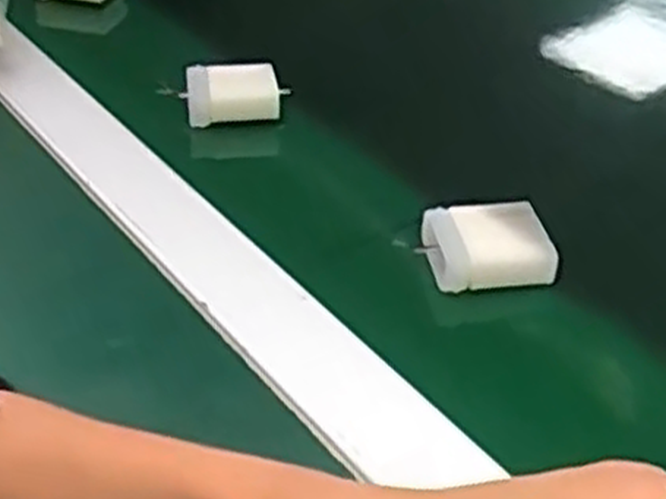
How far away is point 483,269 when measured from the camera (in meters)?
0.424

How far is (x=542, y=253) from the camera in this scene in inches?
16.78

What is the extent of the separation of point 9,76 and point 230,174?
133 mm

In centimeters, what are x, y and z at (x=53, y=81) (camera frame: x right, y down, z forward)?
(-15.4, -9.3, 55.9)

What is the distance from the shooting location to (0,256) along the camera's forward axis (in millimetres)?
509

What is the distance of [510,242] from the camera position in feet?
1.426

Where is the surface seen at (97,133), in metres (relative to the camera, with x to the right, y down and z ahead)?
(-0.126, -0.062, 0.543)

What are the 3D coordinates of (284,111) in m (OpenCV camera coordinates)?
(-0.026, -0.073, 0.546)

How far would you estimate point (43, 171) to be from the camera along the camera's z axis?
0.515 meters

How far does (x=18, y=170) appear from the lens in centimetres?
51.9

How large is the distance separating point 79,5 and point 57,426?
1.462ft

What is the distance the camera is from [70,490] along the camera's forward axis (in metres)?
0.272

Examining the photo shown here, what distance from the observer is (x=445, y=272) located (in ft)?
1.386

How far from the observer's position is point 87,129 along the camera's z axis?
54.5 centimetres

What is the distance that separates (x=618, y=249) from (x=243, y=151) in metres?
1.731
